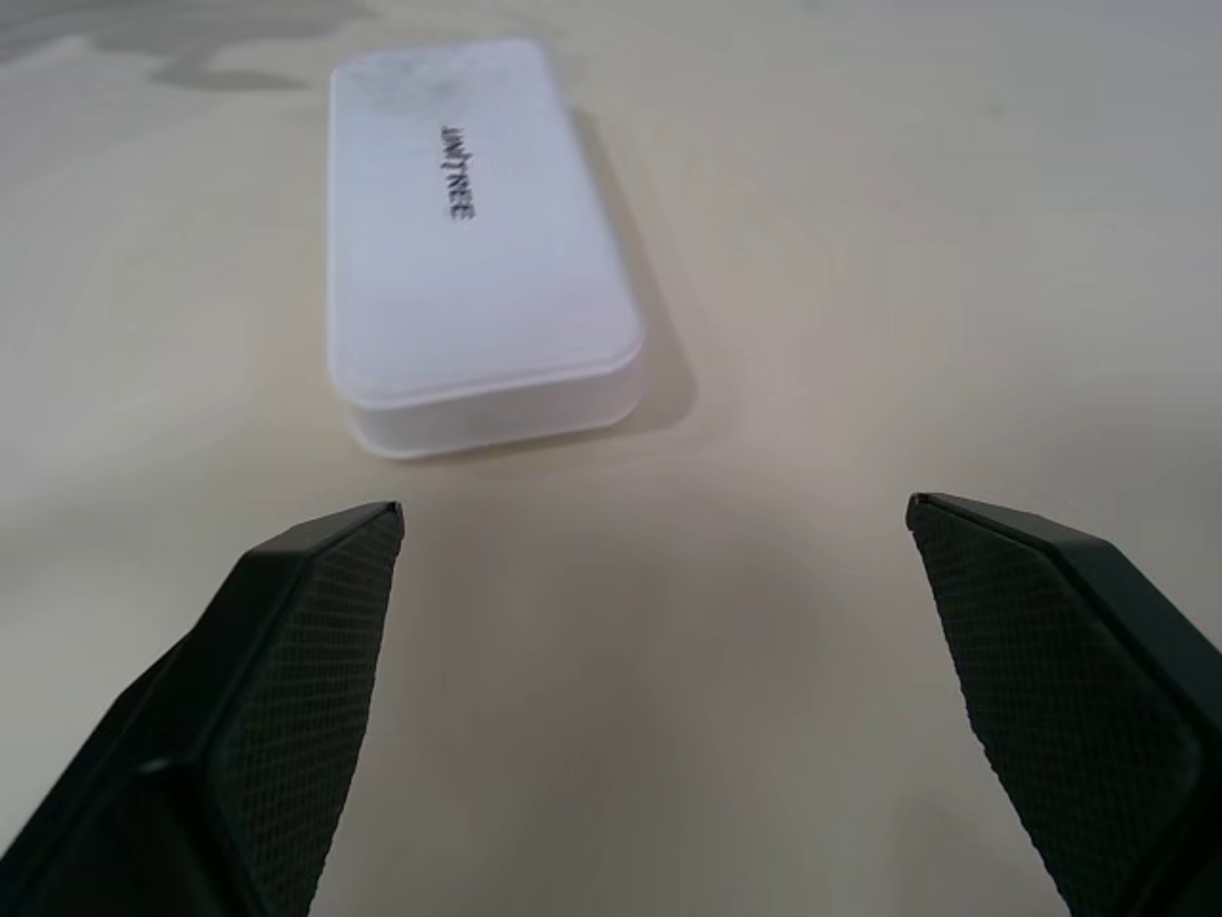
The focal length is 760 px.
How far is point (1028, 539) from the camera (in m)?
0.075
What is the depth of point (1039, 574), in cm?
7.2
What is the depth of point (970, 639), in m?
0.086
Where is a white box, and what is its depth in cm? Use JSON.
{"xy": [485, 319], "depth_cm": 16.3}
